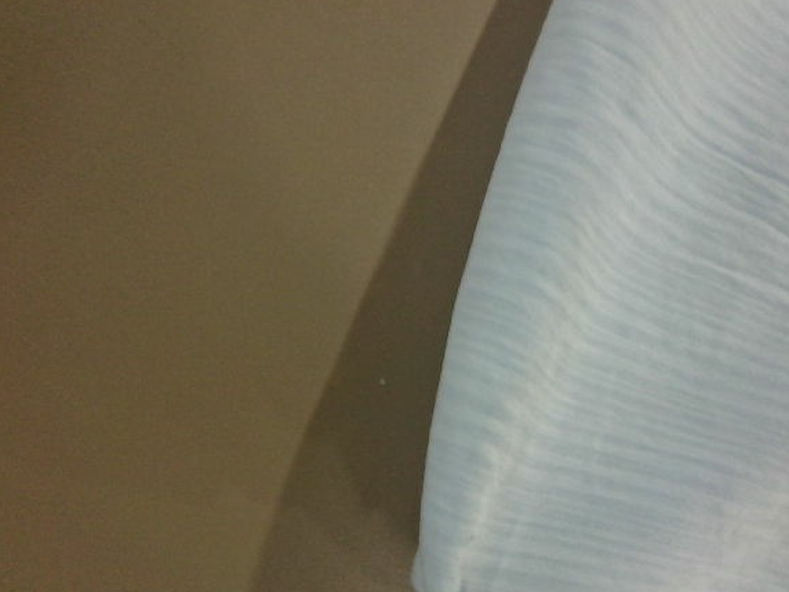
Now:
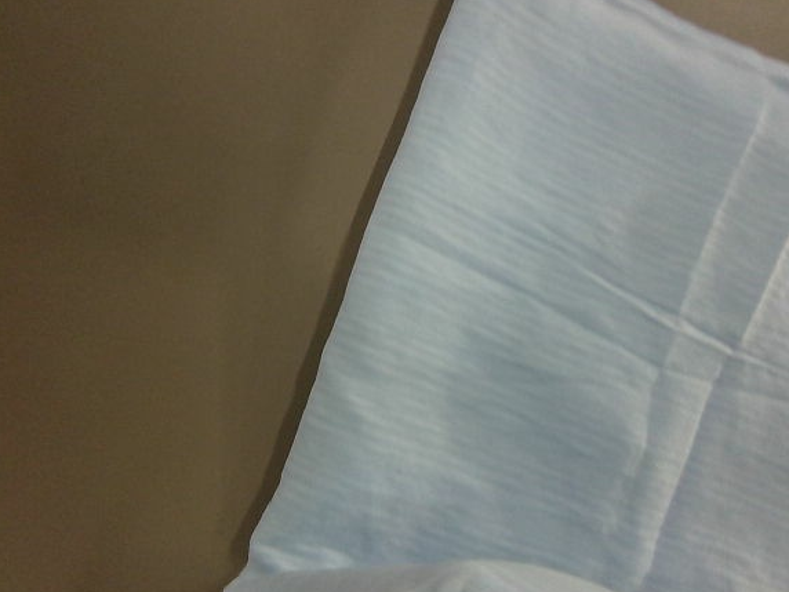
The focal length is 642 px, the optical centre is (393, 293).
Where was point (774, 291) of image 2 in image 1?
out of view
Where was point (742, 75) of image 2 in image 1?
out of view
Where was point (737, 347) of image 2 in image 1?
out of view
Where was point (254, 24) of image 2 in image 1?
out of view
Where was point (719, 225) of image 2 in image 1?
out of view
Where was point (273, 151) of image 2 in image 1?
out of view
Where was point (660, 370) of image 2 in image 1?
out of view
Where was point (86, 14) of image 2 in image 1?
out of view
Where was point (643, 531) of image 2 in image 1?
out of view
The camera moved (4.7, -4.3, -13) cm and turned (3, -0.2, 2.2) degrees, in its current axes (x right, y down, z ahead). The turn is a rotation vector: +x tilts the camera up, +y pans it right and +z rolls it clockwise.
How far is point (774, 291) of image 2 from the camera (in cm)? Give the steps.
Same point in image 1: out of view, so can't triangulate
Depth by eye: about 34.2 cm
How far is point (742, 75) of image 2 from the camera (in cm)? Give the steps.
Same point in image 1: out of view, so can't triangulate
Depth by eye: about 34.4 cm
